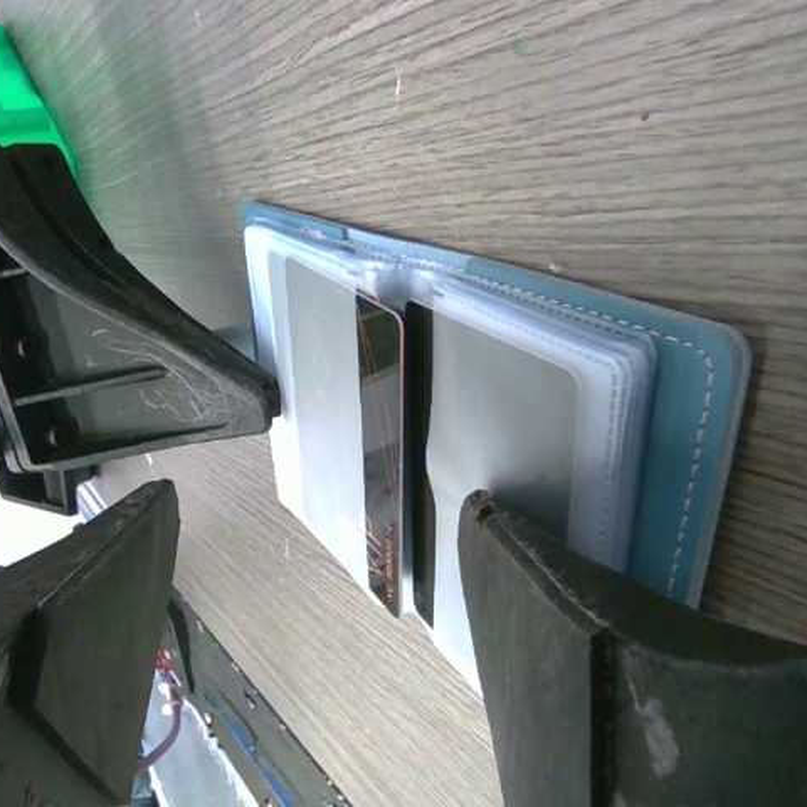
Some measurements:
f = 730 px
**Are you pointing at the dark credit card at pixel (384, 454) closely enough that the miss is under 4 centimetres? True or false?**
True

**Forward distance along the gripper's pointing direction, fingertips to the dark credit card at pixel (384, 454)? Round it.**
2 centimetres

